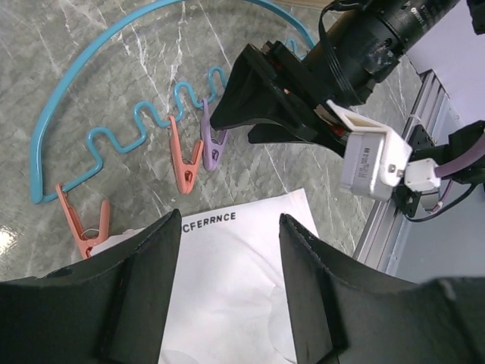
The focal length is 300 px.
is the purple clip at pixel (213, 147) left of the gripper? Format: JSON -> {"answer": true}
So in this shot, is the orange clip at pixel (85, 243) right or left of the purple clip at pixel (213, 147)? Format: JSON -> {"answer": "left"}
